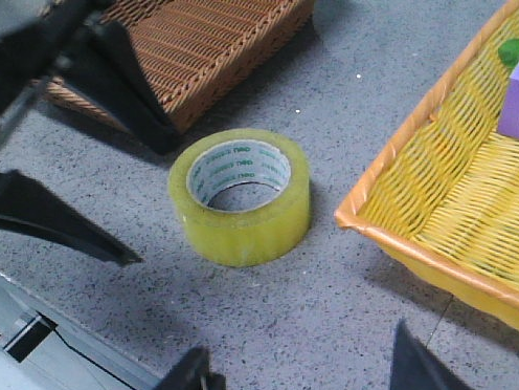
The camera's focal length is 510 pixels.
Q1. If a pan meant to centre the yellow basket seen at (517,225) went the right way but far too far, which edge of the view would the yellow basket seen at (517,225) drift toward, right or left?
A1. Left

Q2. If someone said the camera shows the tape on the gripper's right, would you disagree or agree?
A2. Disagree

Q3. Would a person facing the camera need to reach to their left to get the yellow basket seen at (517,225)?
A3. Yes

